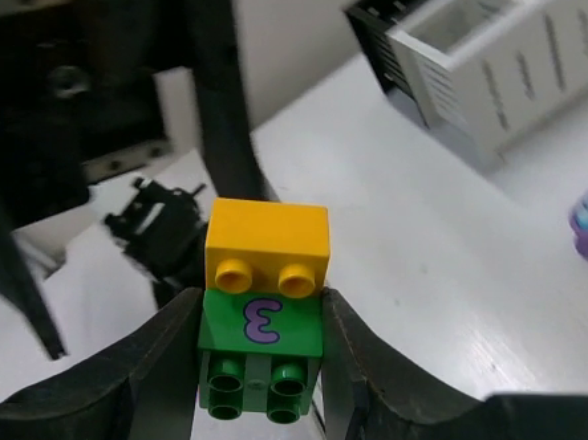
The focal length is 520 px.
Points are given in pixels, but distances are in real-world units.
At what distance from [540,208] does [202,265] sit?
1.095 ft

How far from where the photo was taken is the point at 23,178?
21.5 cm

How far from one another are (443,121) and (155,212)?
1.066ft

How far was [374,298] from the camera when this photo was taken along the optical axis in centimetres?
48.4

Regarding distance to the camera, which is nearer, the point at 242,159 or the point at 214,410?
the point at 214,410

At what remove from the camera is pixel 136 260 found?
1.657ft

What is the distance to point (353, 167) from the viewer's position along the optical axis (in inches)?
24.21

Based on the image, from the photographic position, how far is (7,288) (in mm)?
170

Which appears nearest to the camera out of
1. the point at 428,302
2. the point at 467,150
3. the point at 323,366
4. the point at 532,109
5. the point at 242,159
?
the point at 323,366

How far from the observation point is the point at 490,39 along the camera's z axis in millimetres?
429

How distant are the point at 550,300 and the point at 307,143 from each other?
1.243 feet

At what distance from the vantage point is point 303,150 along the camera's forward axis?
68.8 cm

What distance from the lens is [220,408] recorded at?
0.14 m

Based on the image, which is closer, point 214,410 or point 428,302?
point 214,410

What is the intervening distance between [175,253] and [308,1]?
44.6cm

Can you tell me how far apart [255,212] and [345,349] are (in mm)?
53

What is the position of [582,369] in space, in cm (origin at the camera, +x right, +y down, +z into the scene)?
(19.9, 10.4, 36.0)

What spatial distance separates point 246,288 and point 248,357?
0.02 metres

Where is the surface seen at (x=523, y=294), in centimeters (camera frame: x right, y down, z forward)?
(18.2, 6.0, 41.5)

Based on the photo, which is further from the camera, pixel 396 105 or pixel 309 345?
pixel 396 105

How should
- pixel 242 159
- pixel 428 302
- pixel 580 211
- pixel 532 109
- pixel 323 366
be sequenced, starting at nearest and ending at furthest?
pixel 323 366, pixel 242 159, pixel 580 211, pixel 428 302, pixel 532 109

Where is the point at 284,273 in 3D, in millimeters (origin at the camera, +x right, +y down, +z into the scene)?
(-2, 14, 131)

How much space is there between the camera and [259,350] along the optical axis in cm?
12.8
